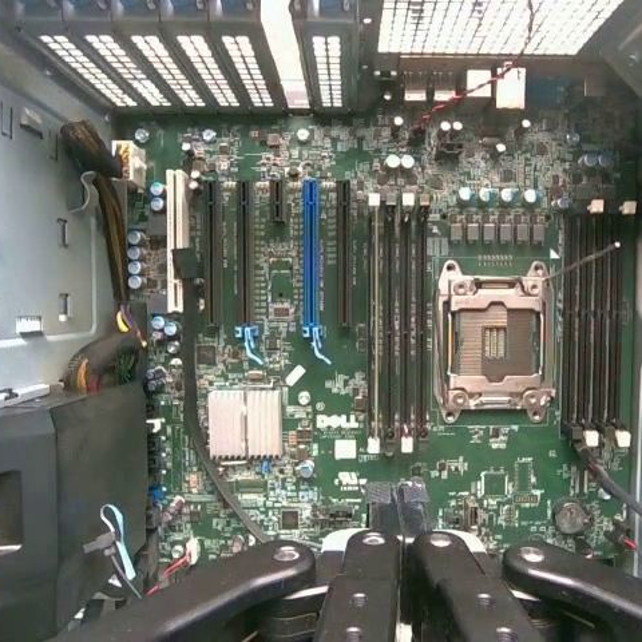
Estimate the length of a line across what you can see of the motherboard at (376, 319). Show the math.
Real size ≈ 30.5 cm
Endpoints: (150, 322), (632, 317)
Apparent size = √((632 - 150)² + (322 - 317)²) = 482 px
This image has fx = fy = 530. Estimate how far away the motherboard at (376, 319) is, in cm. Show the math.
Depth = focal length · real size / apparent size = 530 · 30.5 / 482 = 33.5 cm
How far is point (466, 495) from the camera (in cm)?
34.0
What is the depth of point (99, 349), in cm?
26.4
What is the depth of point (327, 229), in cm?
33.1
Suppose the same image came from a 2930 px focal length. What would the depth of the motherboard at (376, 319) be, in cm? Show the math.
Depth = focal length · real size / apparent size = 2930 · 30.5 / 482 = 185.4 cm
